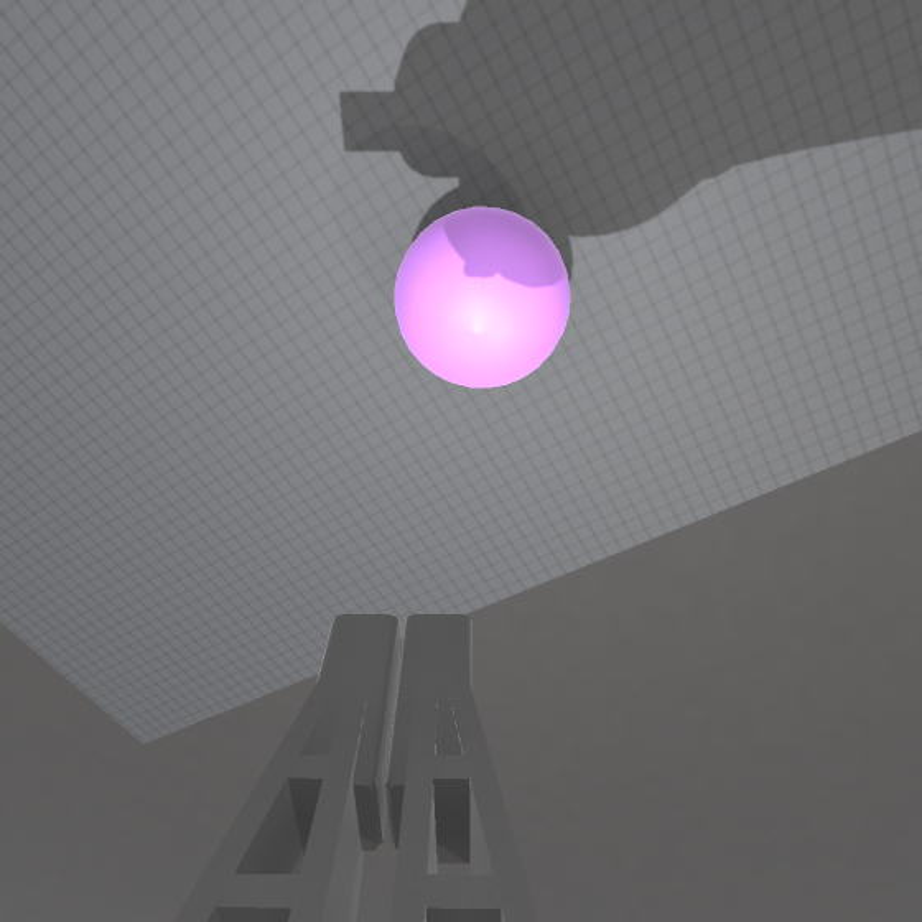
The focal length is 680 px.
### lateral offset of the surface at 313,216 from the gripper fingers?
0.05 m to the left or so.

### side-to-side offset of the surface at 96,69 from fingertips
0.13 m to the left.

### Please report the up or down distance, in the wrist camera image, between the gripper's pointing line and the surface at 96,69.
Estimate: 0.08 m up.

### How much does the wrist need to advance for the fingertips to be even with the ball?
That'd be 0.15 m.

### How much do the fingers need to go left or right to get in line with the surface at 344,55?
Around 0.04 m to the left.

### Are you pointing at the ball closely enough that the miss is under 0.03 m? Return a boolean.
True

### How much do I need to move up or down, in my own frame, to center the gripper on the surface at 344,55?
You need 0.08 m up.

